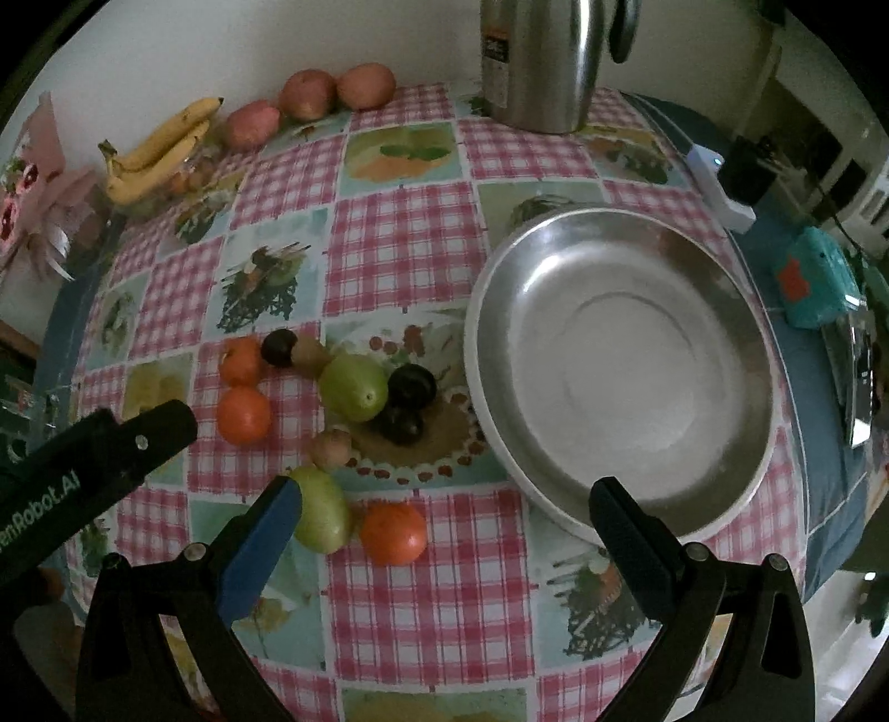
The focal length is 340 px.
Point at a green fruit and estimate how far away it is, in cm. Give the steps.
Location: (353, 389)
Endpoints: (353, 354), (353, 421)
Size in pixels = 421 - 354 = 67 px
Real size ≈ 3.6 cm
Depth = focal length × real size / size in pixels = 340 × 3.6 / 67 = 18.3 cm
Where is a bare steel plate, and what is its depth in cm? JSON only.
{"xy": [615, 352], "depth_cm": 20.8}
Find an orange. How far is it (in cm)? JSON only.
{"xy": [393, 530], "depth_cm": 16.0}
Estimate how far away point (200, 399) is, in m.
0.223
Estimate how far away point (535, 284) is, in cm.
22.0
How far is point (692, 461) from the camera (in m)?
0.179
